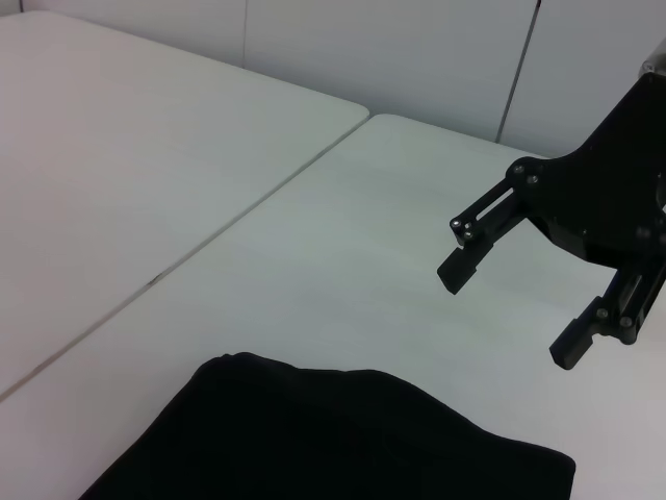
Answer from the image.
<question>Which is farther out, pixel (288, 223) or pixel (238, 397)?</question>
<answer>pixel (288, 223)</answer>
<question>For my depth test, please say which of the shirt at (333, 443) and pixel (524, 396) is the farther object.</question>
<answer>pixel (524, 396)</answer>
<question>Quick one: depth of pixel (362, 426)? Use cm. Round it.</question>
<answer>39 cm</answer>
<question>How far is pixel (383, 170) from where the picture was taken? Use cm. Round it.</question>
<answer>70 cm</answer>
